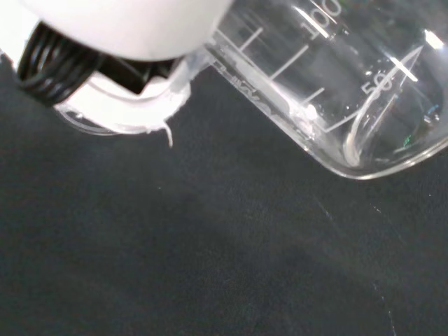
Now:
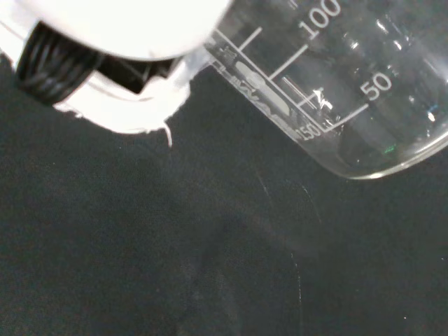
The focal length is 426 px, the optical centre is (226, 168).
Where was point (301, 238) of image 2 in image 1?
[383, 265]
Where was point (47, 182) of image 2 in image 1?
[91, 229]
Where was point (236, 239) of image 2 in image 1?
[301, 272]
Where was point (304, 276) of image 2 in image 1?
[396, 311]
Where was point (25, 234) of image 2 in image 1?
[72, 283]
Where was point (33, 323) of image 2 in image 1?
out of view
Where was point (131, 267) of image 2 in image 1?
[184, 310]
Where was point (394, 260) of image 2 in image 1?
out of view
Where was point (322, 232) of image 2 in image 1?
[409, 257]
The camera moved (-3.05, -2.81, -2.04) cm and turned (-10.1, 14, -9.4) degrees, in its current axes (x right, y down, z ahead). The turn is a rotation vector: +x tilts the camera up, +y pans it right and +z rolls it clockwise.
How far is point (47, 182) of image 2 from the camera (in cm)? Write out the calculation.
Same point in image 1: (91, 229)
Lens distortion: small
With the camera's turn undone = (91, 229) rotated by (10.1, -14, 9.4) degrees = (-38, 122)
Shift in x = -38 − 47 = -85 px
Pixels from centre = -38 − 226 = -264 px
Depth = (focal length × move right − pixels from centre × move ahead) ÷ shift = (426 × (-3.05) − (-264) × (-2.04)) ÷ (-85) = (-1299.3 − 538.56) ÷ (-85) = -1837.86 ÷ (-85) = 21.6 cm
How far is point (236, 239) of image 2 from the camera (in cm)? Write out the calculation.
Same point in image 1: (301, 272)
Lens distortion: small
With the camera's turn undone = (301, 272) rotated by (10.1, -14, 9.4) degrees = (184, 196)
Shift in x = 184 − 236 = -52 px
Pixels from centre = 184 − 226 = -42 px
Depth = (focal length × move right − pixels from centre × move ahead) ÷ shift = (426 × (-3.05) − (-42) × (-2.04)) ÷ (-52) = (-1299.3 − 85.68) ÷ (-52) = -1384.98 ÷ (-52) = 26.6 cm
